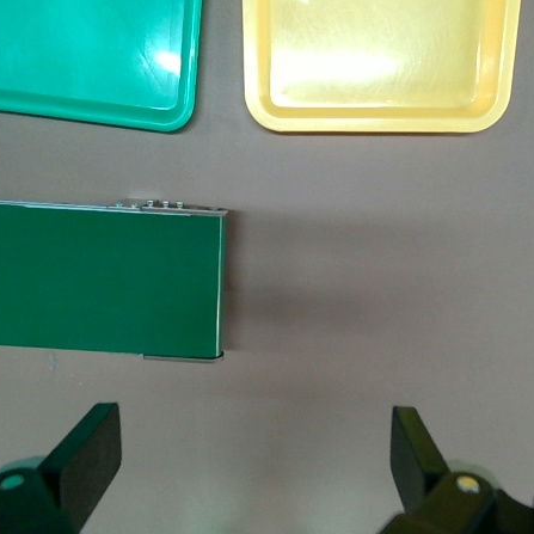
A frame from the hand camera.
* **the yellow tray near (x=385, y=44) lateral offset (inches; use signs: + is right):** 4.3
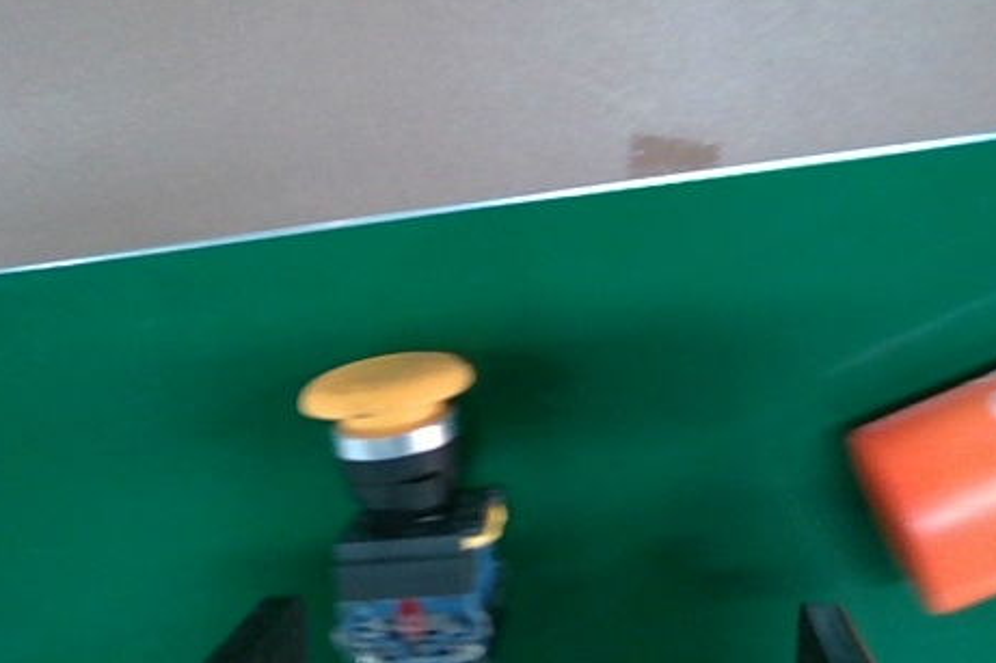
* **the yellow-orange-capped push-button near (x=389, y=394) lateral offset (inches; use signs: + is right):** -1.6
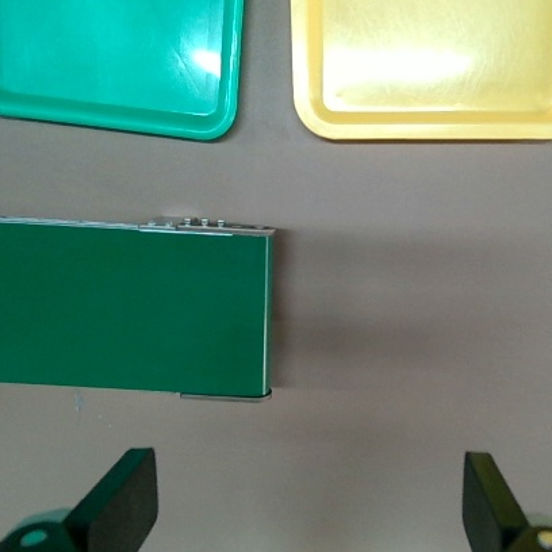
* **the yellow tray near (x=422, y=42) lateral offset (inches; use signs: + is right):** 3.1
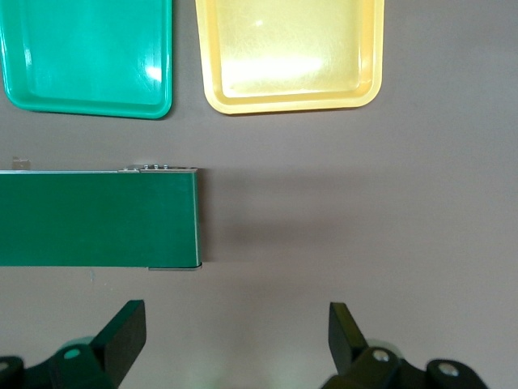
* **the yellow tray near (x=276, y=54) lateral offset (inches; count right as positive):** 1.5
